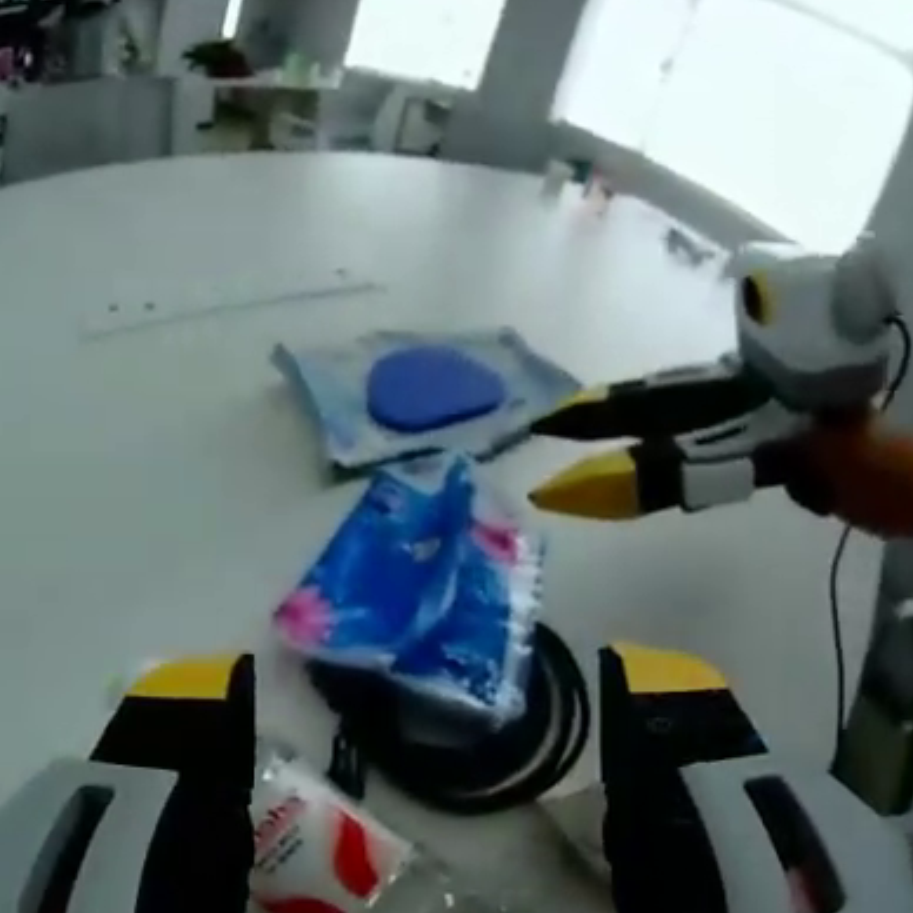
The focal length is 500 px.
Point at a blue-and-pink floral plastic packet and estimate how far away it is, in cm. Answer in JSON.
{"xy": [422, 594], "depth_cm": 21.2}
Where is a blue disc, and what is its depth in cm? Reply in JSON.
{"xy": [422, 387], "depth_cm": 35.4}
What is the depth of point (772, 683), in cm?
24.2
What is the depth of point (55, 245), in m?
0.43
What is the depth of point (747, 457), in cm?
17.2
